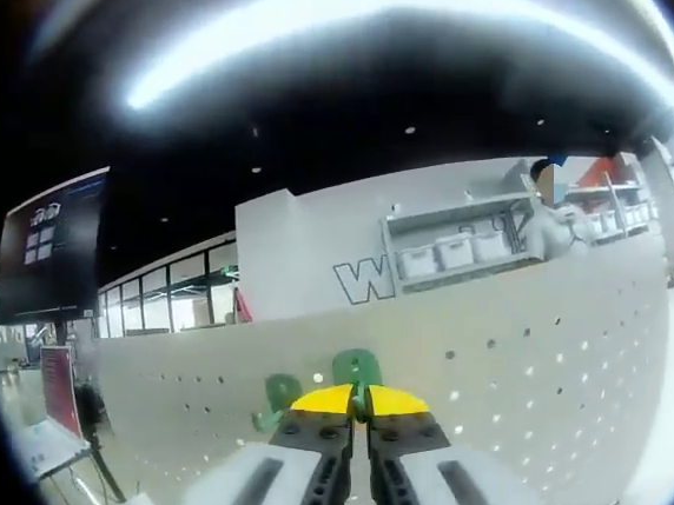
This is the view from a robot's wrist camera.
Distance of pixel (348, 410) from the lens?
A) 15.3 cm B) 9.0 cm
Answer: B
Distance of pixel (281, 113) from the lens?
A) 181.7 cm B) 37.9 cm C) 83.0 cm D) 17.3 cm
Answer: A
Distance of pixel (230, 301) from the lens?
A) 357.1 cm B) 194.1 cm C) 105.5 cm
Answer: A
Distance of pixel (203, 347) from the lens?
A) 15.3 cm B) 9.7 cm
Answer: A
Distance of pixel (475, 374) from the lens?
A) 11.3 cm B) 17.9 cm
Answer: A
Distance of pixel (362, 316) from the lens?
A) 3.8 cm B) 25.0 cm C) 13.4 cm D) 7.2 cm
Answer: C
